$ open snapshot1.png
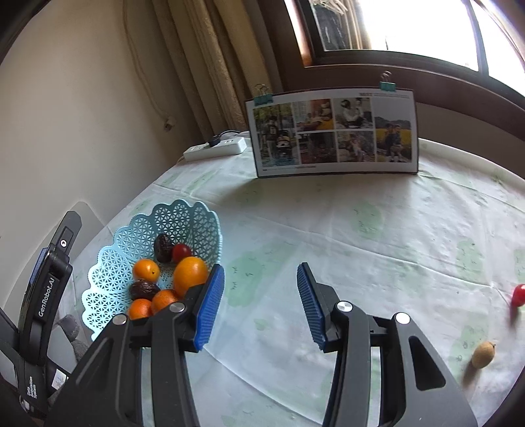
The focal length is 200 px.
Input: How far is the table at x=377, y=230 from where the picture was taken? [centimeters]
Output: approximately 21.3 cm
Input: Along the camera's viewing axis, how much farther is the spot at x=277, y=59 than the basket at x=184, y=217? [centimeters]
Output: approximately 34.6 cm
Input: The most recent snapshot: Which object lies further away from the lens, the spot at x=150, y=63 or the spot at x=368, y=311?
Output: the spot at x=150, y=63
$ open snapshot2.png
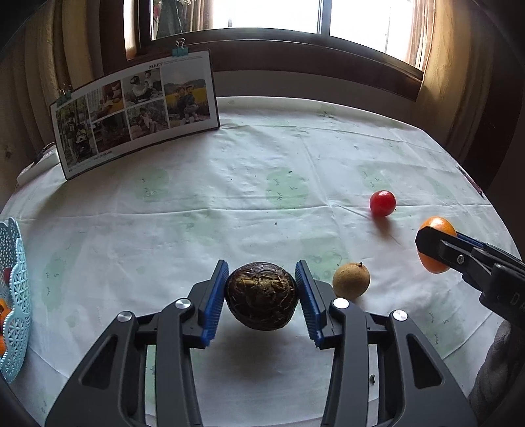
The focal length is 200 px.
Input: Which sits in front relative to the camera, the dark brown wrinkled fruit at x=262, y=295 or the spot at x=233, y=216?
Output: the dark brown wrinkled fruit at x=262, y=295
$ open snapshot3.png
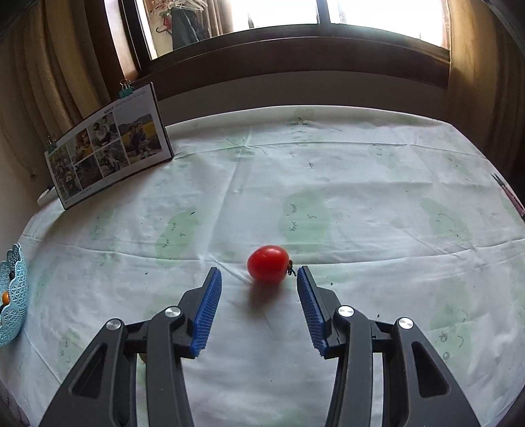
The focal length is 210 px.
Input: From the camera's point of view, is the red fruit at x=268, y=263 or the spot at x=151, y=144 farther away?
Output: the spot at x=151, y=144
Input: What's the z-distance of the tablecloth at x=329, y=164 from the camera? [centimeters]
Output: approximately 23.5 cm
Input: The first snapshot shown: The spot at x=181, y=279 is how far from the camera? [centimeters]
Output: approximately 18.0 cm
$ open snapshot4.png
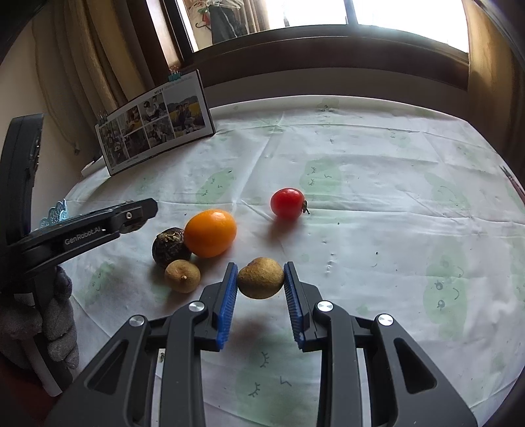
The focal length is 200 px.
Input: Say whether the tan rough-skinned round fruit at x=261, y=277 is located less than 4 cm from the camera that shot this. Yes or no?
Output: no
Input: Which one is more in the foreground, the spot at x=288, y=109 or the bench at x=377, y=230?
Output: the bench at x=377, y=230
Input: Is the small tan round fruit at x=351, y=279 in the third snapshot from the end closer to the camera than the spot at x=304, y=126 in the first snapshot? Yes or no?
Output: yes
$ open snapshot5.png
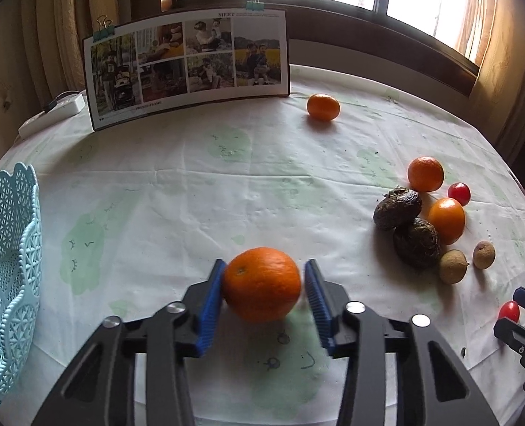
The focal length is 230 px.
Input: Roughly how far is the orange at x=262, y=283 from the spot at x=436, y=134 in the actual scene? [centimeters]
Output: approximately 40.8 cm
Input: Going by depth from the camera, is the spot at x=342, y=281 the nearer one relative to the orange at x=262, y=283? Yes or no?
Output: no
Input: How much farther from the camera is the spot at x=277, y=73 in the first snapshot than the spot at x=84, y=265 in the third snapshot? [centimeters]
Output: 47.5 cm
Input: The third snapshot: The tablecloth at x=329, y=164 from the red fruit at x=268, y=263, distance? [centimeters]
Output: approximately 15.6 cm
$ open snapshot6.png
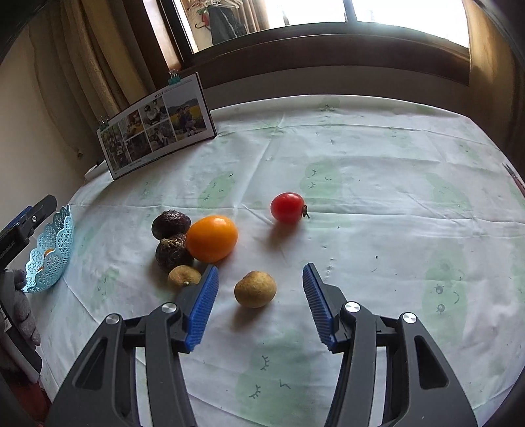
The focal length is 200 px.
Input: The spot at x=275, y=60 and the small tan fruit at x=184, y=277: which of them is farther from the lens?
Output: the spot at x=275, y=60
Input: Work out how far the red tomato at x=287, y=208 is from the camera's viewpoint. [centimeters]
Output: approximately 16.6 cm
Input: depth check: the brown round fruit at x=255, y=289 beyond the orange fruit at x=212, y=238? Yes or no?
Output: no
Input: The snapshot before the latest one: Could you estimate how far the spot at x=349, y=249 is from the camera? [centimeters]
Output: approximately 14.4 cm
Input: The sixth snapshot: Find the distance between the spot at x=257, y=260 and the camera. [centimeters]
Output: approximately 16.2 cm
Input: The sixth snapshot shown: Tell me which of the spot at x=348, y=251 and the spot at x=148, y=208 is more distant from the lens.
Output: the spot at x=148, y=208
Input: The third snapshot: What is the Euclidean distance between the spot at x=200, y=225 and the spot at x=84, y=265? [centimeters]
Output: approximately 17.0 cm
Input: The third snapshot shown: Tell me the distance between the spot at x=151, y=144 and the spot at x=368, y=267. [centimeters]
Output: approximately 35.1 cm
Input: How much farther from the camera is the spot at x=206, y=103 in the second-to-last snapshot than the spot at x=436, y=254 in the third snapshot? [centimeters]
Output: 14.7 cm
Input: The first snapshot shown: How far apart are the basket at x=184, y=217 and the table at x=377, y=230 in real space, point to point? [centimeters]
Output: approximately 25.5 cm
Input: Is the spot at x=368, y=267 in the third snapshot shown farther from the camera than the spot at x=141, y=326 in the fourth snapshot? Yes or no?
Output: yes
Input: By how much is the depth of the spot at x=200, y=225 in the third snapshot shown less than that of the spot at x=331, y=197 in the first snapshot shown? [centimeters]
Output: 7.9 cm
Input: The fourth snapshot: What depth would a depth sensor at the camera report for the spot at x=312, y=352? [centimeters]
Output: approximately 10.0 cm
